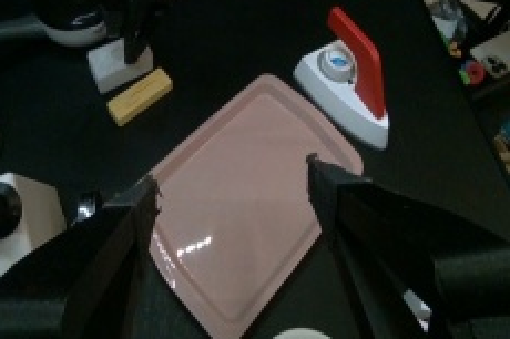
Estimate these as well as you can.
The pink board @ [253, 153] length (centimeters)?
Lengthwise, the pink board @ [253, 153] comes in at around 22.2 centimeters.
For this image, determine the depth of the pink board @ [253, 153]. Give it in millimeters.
The depth of the pink board @ [253, 153] is 390 millimeters.
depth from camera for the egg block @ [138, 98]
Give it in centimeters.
The z-distance from the camera to the egg block @ [138, 98] is 41.5 centimeters.
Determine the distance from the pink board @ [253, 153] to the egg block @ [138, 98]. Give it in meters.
The distance separating the pink board @ [253, 153] and the egg block @ [138, 98] is roughly 0.146 meters.
